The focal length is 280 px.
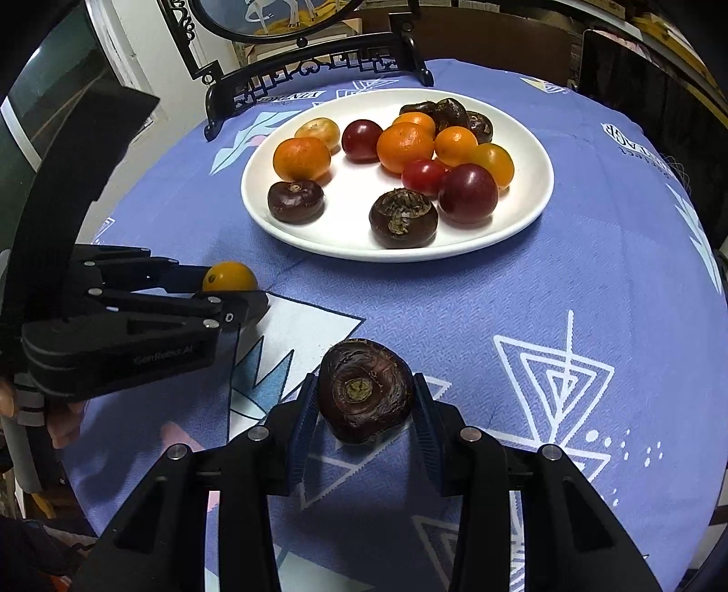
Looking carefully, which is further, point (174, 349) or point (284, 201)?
point (284, 201)

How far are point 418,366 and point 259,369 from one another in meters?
0.092

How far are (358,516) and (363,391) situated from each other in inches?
2.75

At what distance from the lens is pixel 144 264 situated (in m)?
0.127

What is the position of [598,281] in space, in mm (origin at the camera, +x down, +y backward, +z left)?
(-20, -144, -161)

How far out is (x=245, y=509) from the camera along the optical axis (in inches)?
1.85

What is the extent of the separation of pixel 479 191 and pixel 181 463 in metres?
0.185

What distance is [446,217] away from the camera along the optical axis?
17.9 centimetres

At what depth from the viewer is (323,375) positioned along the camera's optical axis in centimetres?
11.2

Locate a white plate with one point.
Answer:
(319,237)

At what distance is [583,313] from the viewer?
138 mm

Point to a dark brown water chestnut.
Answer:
[364, 390]

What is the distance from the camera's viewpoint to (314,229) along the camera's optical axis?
0.187 m

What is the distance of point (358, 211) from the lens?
194 millimetres

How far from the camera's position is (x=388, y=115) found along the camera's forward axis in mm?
255

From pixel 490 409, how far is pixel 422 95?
1.021 ft

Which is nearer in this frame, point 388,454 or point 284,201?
point 388,454

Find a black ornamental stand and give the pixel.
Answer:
(314, 68)

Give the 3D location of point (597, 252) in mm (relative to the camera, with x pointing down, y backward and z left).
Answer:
(-44, -154, -174)

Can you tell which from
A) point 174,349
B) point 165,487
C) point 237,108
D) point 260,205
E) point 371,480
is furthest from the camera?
point 237,108
